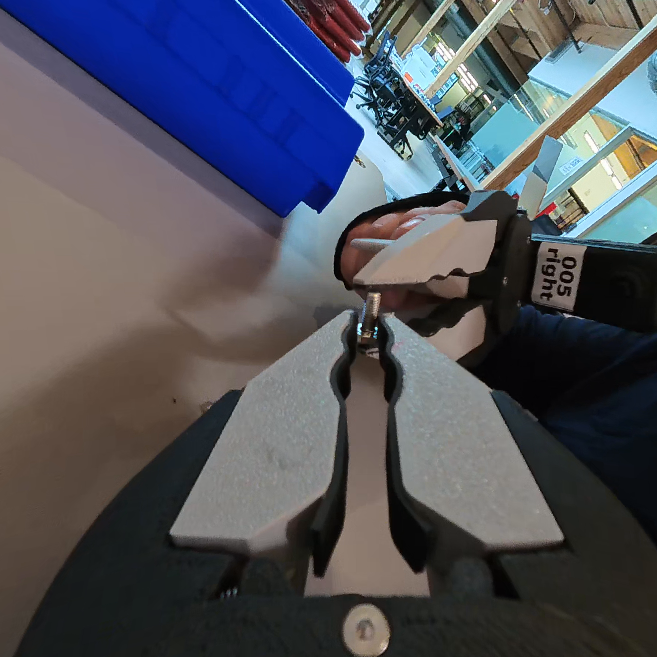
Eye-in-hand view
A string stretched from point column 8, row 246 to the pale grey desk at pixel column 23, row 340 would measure 1.8 inches.
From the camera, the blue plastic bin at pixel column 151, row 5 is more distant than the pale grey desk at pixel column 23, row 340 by 4.4 inches.
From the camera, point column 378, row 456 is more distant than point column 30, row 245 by 2.2 inches.
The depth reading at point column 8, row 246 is 7.1 inches.
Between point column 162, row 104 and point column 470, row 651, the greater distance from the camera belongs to point column 162, row 104.
